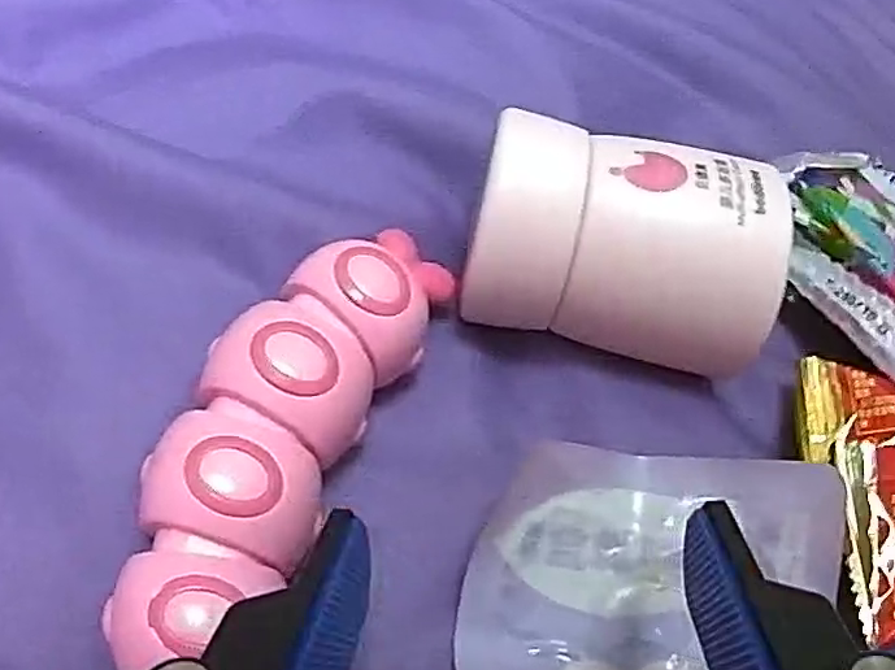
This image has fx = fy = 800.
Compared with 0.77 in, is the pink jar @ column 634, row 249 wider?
yes

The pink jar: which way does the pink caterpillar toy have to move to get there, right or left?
right

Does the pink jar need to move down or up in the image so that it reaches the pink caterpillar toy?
down

